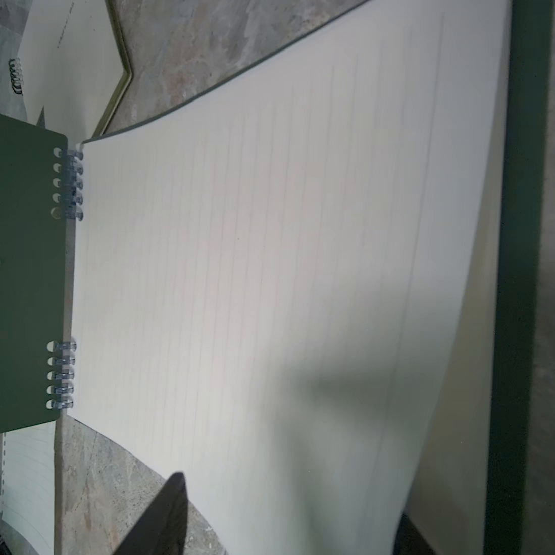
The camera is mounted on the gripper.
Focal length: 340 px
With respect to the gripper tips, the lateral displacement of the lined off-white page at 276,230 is 0.1in right.
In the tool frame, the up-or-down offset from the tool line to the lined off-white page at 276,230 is 2.1in up.
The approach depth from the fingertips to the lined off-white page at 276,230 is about 2.4in.
